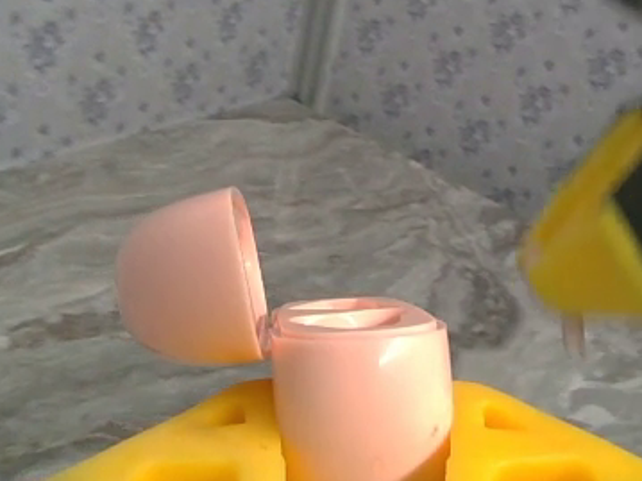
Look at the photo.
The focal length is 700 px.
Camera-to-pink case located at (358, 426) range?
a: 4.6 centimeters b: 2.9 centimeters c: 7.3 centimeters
c

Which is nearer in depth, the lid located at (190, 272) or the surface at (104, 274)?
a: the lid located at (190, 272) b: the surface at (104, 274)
a

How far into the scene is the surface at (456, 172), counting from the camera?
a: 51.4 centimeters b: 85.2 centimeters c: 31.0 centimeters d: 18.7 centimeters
b

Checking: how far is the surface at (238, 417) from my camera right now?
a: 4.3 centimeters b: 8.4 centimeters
b

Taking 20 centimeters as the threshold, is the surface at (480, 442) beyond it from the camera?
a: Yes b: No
b

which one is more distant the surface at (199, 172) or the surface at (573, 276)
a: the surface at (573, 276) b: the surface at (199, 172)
b

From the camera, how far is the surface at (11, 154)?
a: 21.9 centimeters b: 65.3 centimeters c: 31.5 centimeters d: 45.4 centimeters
b

